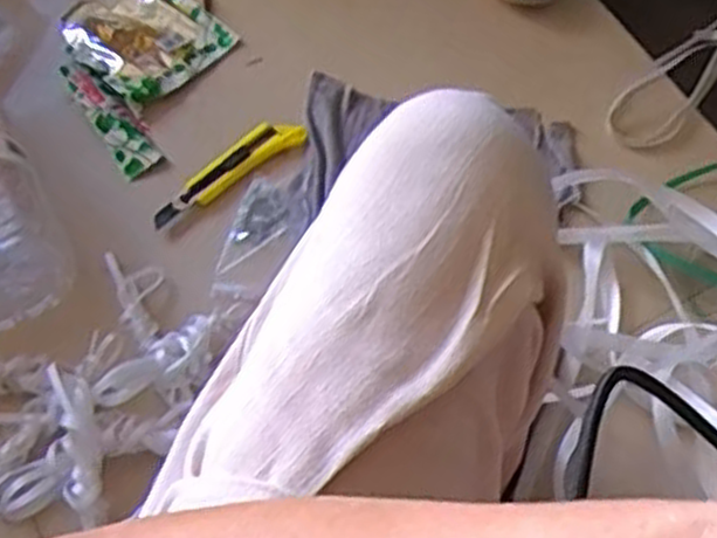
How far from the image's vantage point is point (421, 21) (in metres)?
1.063

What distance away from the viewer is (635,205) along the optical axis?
0.931 m

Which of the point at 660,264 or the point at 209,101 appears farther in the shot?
the point at 209,101

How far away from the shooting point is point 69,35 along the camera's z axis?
1021 millimetres

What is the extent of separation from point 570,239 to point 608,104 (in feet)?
0.624

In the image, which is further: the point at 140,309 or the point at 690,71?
the point at 690,71

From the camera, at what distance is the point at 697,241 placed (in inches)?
34.35

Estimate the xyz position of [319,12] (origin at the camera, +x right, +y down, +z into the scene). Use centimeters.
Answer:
(-4.6, -30.5, 106.4)

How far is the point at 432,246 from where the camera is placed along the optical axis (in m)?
0.428

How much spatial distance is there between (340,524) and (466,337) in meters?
0.176

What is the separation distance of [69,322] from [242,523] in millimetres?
722

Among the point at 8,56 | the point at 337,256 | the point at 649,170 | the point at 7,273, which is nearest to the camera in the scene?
the point at 337,256

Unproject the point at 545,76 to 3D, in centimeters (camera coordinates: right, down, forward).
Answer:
(20.9, -21.5, 101.5)

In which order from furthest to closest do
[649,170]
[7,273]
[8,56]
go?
[8,56] → [649,170] → [7,273]

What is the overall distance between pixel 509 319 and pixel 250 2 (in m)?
0.740

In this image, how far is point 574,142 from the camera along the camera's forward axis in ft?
3.212

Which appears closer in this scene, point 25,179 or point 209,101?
point 25,179

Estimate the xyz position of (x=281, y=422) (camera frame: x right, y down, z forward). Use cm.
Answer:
(-3.4, 6.8, 40.0)

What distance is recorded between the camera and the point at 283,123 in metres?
0.999

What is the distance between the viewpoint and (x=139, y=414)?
0.837 meters

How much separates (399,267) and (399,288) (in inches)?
0.41

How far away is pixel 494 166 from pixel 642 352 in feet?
1.473

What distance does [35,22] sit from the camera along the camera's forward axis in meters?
1.178
